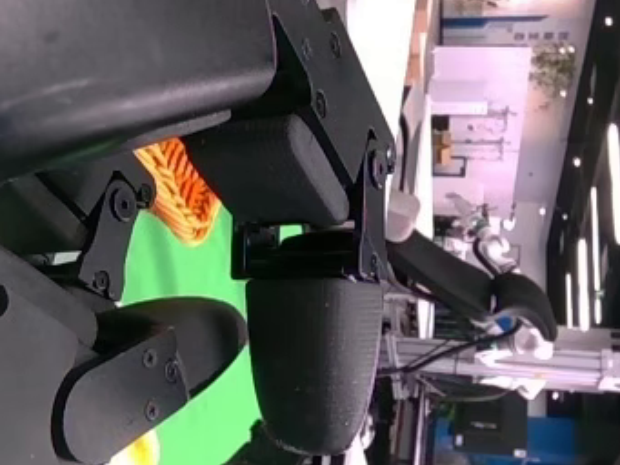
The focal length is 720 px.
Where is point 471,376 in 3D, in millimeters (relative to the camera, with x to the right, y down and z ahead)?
(607, 544, 2655)

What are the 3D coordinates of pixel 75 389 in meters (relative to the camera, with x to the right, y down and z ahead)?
(-0.033, 0.022, 0.097)

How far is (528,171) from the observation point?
581.9 centimetres

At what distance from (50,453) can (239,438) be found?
66.7cm

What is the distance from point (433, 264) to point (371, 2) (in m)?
1.004

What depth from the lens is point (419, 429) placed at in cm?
329.5

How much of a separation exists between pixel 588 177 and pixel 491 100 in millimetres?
1007

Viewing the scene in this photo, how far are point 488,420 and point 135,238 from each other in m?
2.953

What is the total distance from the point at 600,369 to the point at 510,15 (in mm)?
3644

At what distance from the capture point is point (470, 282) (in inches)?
80.45

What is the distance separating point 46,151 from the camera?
66mm

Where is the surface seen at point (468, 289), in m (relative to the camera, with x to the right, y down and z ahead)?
(0.446, 0.164, 2.019)

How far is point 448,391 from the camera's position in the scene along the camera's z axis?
2.882 meters

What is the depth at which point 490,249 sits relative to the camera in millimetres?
2332

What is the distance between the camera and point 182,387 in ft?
0.402

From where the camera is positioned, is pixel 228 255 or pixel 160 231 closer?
pixel 160 231

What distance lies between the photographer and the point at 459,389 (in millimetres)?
2852

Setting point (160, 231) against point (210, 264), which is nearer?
point (160, 231)

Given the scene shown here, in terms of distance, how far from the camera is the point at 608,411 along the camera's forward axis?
223.37 inches
